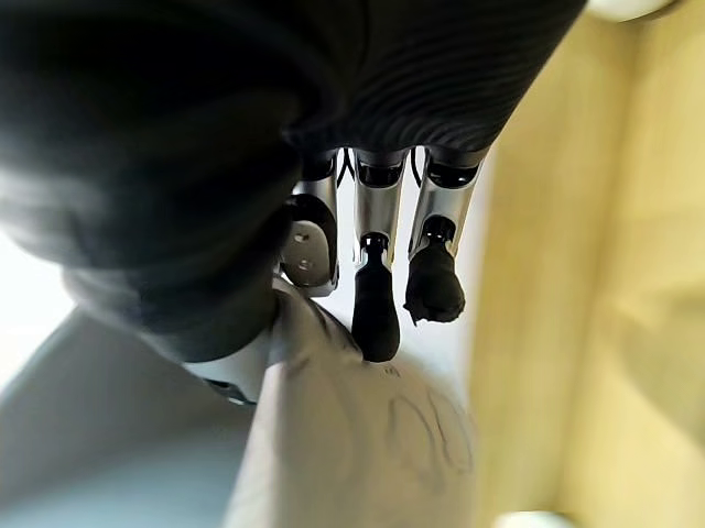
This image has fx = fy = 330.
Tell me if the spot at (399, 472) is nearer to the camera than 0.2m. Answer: Yes
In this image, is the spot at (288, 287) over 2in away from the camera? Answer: Yes
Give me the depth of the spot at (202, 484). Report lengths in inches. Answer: 5.8
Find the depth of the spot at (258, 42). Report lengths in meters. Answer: 0.039
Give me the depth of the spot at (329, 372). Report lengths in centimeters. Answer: 8.8
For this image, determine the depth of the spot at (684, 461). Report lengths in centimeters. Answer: 10.8
